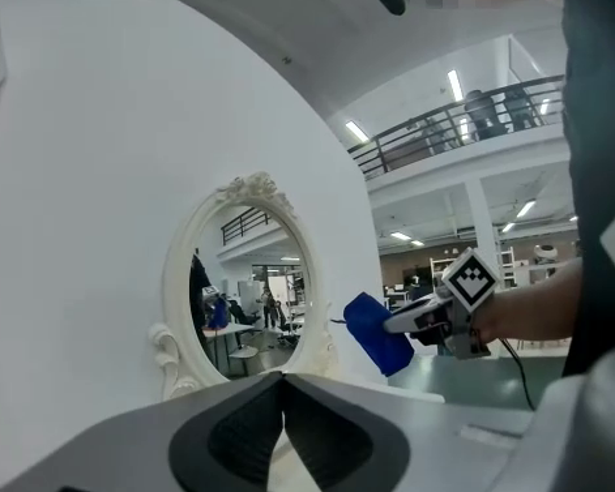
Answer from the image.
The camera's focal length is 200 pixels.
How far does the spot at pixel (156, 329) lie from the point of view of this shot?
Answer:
Approximately 32 cm
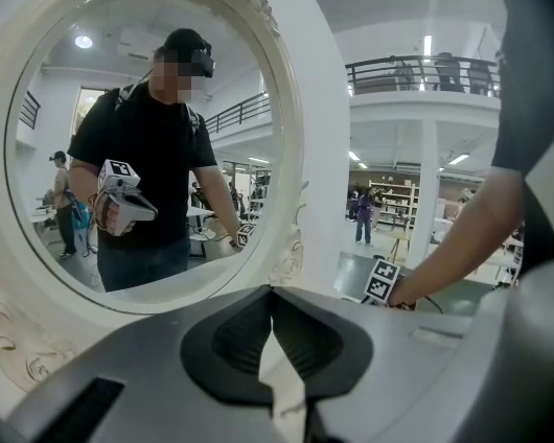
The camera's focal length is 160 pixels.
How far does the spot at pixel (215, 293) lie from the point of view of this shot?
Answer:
Approximately 27 cm
